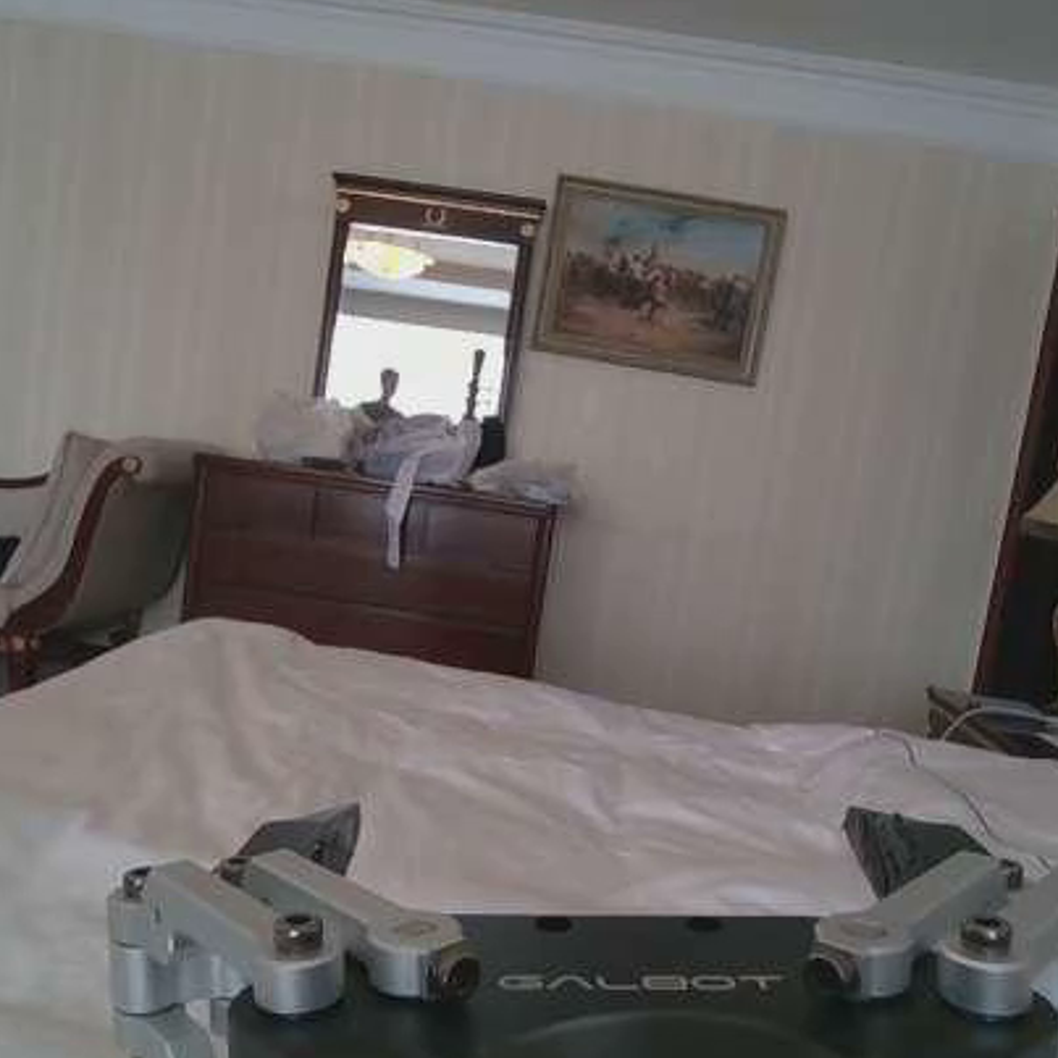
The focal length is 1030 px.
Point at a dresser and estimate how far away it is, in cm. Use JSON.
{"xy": [290, 542], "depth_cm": 330.5}
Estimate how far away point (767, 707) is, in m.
3.802
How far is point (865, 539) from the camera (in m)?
3.719
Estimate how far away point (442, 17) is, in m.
3.565
